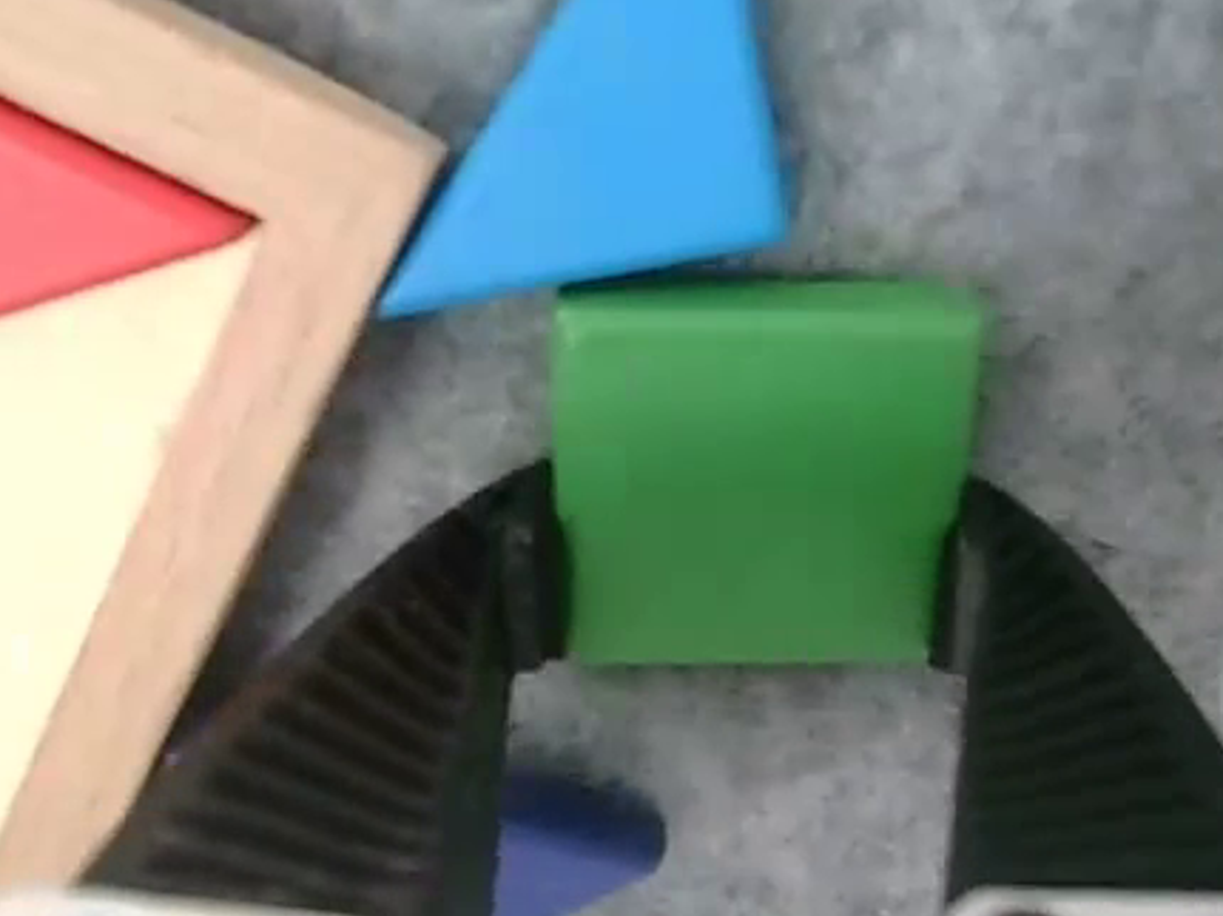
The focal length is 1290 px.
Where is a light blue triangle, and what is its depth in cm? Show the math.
Pixel: (618, 129)
Edges: (532, 50), (787, 216)
Apparent span = sqrt((787 - 532)^2 + (216 - 50)^2) = 304 px
Actual span ≈ 2.4 cm
Depth = focal length * actual span / apparent span = 1290 * 2.4 / 304 = 10.2 cm
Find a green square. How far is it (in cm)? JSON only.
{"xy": [769, 467], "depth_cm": 11.0}
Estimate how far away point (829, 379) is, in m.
0.108
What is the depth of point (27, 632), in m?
0.115
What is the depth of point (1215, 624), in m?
0.130
